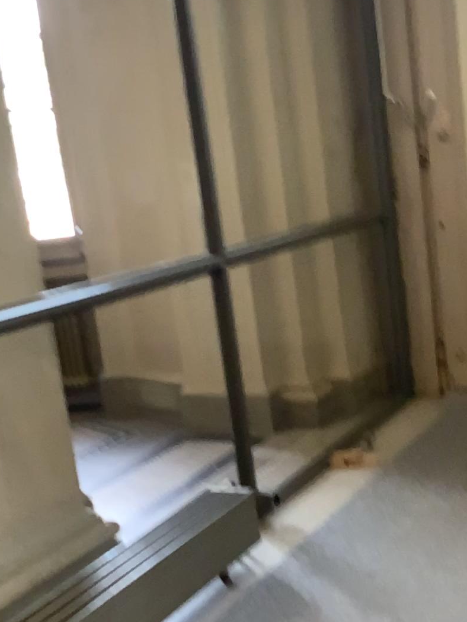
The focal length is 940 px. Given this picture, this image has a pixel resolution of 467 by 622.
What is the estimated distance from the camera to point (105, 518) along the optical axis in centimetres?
420

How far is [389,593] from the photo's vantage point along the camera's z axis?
10.2ft

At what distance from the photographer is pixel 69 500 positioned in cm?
358

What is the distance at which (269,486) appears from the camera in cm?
432

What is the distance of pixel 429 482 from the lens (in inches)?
163

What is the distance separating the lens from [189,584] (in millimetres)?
3096

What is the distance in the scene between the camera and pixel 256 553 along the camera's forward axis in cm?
363

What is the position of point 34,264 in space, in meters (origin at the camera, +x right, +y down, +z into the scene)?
(-0.74, -0.17, 3.51)

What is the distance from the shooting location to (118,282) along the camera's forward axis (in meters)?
3.30

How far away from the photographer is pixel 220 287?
3865mm
